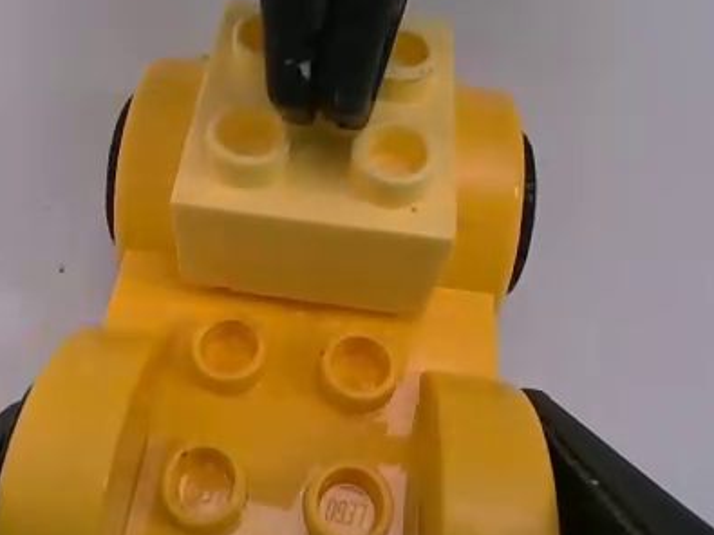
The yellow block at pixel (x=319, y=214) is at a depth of 3 in.
